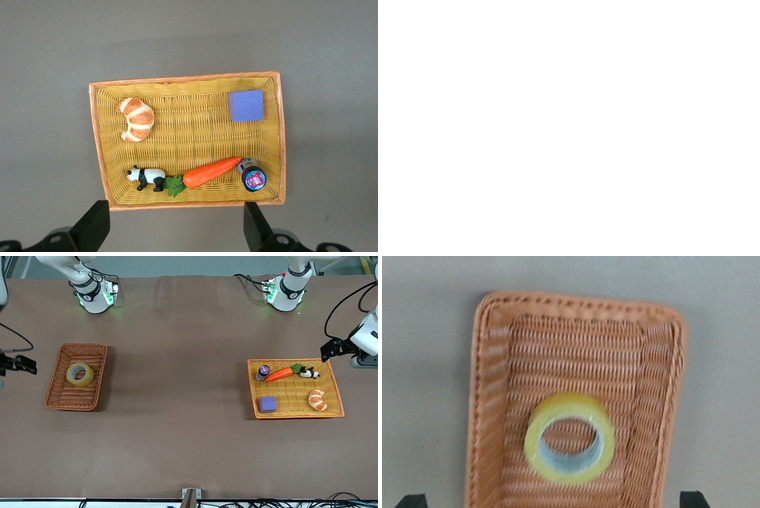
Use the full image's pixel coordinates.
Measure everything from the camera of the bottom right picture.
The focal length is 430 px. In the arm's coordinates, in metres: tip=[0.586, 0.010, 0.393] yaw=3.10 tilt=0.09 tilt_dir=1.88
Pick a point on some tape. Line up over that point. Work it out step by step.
Tape: at (606, 459)
Where the gripper would land: (560, 330)
Offset right in the image ≈ 0.053 m
Offset up in the image ≈ -0.158 m
Image right, in the arm's axes = (cos(yaw), sin(yaw)) = (cos(3.10), sin(3.10)) = (-0.999, 0.042)
Image up, in the arm's axes = (-sin(yaw), cos(yaw)) = (-0.042, -0.999)
Move = offset right × image right + offset up × image up = 0.053 × (-0.999, 0.042) + (-0.158) × (-0.042, -0.999) = (-0.046, 0.160) m
Goal = tip + move = (0.586, 0.010) + (-0.046, 0.160) = (0.540, 0.170) m
Length of the move = √((-0.046)² + 0.160²) = 0.166 m
Lined up before moving (within 0.02 m)? 0.166 ≥ 0.02, so no
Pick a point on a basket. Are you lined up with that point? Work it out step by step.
Basket: at (483, 409)
Where the gripper would land: (560, 330)
Offset right in the image ≈ -0.096 m
Offset up in the image ≈ -0.086 m
Image right, in the arm's axes = (cos(yaw), sin(yaw)) = (cos(3.10), sin(3.10)) = (-0.999, 0.042)
Image up, in the arm's axes = (-sin(yaw), cos(yaw)) = (-0.042, -0.999)
Move = offset right × image right + offset up × image up = -0.096 × (-0.999, 0.042) + (-0.086) × (-0.042, -0.999) = (0.100, 0.082) m
Goal = tip + move = (0.586, 0.010) + (0.100, 0.082) = (0.686, 0.092) m
Length of the move = √(0.100² + 0.082²) = 0.129 m
Lined up (within 0.02 m)? 0.129 ≥ 0.02, so no
